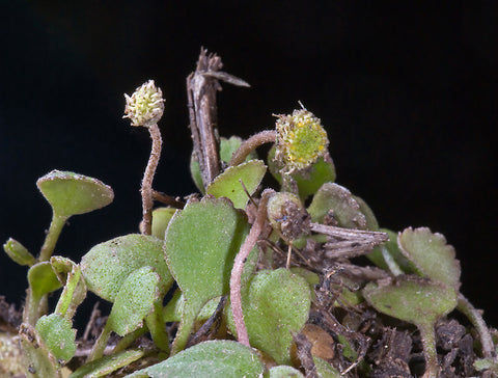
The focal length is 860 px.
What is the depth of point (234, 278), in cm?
5.8
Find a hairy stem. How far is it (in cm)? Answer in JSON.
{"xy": [241, 266], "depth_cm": 5.8}
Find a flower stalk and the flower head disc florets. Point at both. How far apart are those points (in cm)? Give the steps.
Flower stalk: pixel (147, 118), depth ≈ 5.8 cm
Flower head disc florets: pixel (299, 140), depth ≈ 5.9 cm
Difference in the image plane ≈ 1.0 cm
Depth difference = 5.9 - 5.8 = 0.1 cm
Distance = √(difference in the image plane² + depth difference²) = √(1.0² + 0.1²) = 1.0 cm
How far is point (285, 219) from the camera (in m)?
0.057
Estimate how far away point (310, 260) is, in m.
0.067
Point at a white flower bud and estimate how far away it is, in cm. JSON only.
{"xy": [144, 105], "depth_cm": 5.8}
